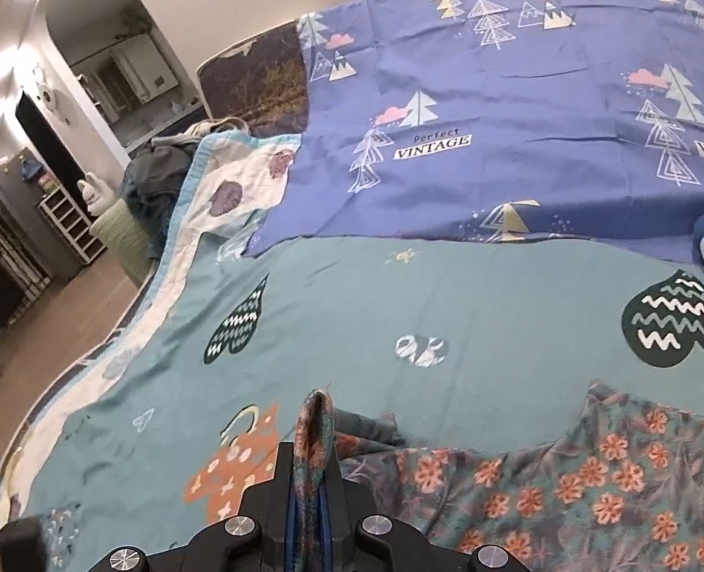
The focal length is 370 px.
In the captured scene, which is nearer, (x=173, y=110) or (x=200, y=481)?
(x=200, y=481)

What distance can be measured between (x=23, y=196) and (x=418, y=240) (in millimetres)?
4233

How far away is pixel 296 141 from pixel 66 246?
11.977 ft

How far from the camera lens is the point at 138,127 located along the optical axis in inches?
113.36

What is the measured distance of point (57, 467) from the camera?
0.48 metres

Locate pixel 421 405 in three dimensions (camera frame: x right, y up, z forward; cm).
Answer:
(5.3, -8.7, 26.4)

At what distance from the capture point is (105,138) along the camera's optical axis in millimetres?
2167

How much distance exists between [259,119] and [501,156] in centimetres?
81.5

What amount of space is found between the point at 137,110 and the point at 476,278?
3.81 metres

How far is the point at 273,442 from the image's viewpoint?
295 mm

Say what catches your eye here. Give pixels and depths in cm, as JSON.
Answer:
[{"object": "teal bedspread", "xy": [427, 308], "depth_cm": 34.4}, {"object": "floral garment", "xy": [608, 507], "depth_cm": 15.2}, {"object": "purple-blue sheet", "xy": [518, 114], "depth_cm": 59.6}, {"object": "orange heart", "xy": [239, 477], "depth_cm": 28.4}]

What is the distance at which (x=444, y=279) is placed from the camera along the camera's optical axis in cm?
37.0

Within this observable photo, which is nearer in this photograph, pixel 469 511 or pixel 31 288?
pixel 469 511

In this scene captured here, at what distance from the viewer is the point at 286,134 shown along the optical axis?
39.41 inches

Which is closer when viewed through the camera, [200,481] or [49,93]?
[200,481]

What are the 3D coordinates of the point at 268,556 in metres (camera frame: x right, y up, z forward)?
(-0.016, -0.056, 0.061)

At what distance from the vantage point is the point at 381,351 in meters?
0.33

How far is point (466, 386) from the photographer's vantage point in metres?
0.26
